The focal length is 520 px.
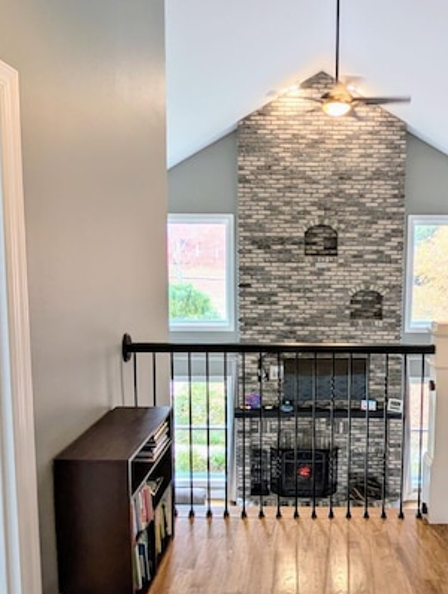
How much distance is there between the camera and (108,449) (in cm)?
220

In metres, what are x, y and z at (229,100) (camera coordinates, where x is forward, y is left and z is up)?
(6.15, -0.11, 2.29)

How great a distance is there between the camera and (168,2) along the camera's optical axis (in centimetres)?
393

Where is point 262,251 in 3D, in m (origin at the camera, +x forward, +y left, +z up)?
(7.53, -0.60, 0.65)

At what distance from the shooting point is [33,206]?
1.96 meters

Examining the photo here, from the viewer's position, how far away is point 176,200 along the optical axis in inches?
311

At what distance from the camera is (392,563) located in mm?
2406

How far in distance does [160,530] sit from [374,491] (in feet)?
19.0

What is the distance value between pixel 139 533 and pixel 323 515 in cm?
124

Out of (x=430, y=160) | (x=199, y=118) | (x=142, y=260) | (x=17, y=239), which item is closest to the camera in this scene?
(x=17, y=239)

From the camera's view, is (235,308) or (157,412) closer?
(157,412)

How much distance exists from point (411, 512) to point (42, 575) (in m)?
2.00

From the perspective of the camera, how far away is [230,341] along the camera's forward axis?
801 cm

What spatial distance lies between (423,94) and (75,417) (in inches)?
209

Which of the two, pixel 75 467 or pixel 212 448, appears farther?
pixel 212 448

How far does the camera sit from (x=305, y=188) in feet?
24.3

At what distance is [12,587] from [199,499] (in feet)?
21.6

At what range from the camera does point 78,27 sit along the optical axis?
2.33 metres

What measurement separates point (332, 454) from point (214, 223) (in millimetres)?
3776

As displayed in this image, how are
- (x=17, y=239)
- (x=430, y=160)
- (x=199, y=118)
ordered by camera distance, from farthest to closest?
(x=430, y=160), (x=199, y=118), (x=17, y=239)

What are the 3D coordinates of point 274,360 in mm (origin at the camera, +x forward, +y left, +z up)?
(7519, -775, -926)

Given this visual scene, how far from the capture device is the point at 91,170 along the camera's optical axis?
2.47 m

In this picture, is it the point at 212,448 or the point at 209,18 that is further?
the point at 212,448
